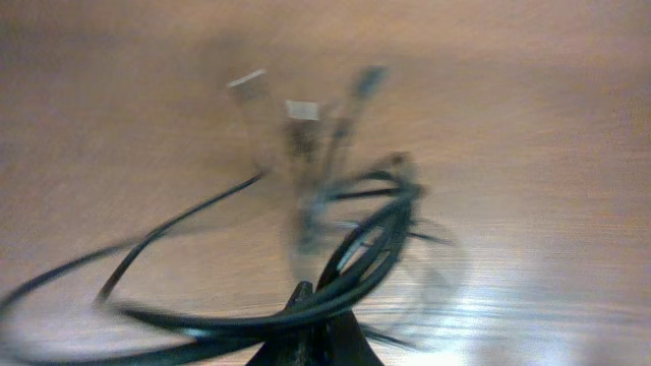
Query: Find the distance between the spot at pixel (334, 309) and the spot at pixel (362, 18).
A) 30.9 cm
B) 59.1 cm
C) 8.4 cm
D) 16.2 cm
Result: A
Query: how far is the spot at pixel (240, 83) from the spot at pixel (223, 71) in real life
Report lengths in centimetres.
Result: 1.9 cm.
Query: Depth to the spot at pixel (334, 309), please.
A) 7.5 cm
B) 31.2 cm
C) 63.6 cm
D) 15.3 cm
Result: A
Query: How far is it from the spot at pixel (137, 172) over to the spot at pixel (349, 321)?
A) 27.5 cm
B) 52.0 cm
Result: A
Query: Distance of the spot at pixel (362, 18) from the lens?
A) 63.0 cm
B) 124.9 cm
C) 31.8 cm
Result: C
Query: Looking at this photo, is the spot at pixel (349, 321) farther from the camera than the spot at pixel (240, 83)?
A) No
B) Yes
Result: A
